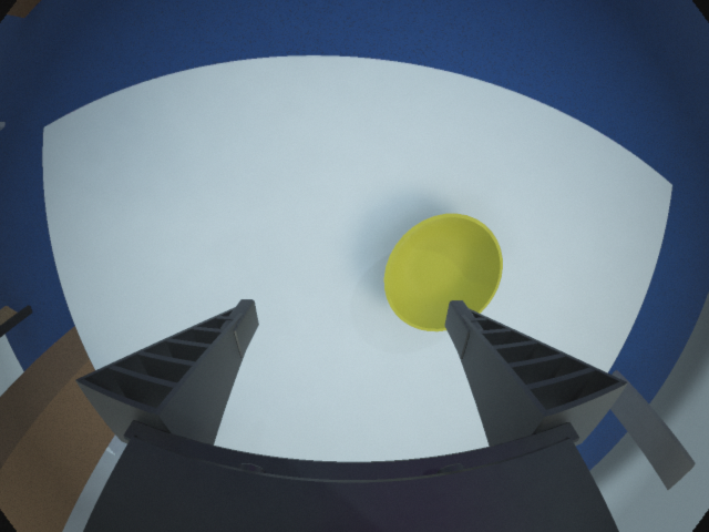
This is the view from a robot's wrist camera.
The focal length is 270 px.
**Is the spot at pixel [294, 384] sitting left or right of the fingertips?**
left

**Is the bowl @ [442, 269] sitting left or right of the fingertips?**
right

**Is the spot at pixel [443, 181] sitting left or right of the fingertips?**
right

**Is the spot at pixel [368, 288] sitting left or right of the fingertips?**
right

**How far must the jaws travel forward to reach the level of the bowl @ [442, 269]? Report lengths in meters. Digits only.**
0.125

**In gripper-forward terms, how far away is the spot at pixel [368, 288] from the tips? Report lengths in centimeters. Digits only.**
12.7

